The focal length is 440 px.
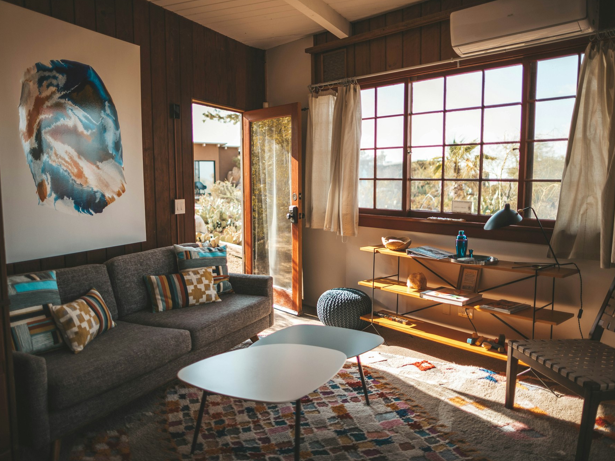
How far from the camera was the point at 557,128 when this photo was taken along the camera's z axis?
9.90 feet

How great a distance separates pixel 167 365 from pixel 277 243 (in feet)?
6.79

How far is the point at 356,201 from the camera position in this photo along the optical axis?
13.1 feet

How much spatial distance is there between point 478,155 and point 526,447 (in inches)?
81.9

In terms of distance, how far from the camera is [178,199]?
12.6ft

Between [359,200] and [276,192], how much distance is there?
0.87m

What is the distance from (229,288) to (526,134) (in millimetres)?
2494

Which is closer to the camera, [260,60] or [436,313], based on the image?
[436,313]

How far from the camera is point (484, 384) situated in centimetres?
278

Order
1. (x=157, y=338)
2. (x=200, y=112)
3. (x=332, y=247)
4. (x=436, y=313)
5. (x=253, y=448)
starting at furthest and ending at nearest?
(x=200, y=112)
(x=332, y=247)
(x=436, y=313)
(x=157, y=338)
(x=253, y=448)

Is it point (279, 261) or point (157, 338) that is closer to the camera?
point (157, 338)

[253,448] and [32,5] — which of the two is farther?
[32,5]

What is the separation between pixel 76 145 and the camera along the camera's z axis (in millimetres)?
2998

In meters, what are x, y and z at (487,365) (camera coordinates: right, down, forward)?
(1.26, 0.94, 3.09)

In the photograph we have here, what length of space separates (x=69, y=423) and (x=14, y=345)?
0.49 meters

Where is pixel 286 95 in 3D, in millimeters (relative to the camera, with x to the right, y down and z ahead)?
(-215, -1415, 4626)

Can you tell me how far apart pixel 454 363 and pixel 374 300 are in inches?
44.7

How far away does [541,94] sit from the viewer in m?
3.07

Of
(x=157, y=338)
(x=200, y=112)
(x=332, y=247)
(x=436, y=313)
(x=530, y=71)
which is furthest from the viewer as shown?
(x=200, y=112)

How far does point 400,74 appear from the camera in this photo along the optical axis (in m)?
3.77

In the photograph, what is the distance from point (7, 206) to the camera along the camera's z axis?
104 inches

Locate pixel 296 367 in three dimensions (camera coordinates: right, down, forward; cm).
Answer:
(-5, 66, 213)

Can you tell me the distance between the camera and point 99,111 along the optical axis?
10.3 feet
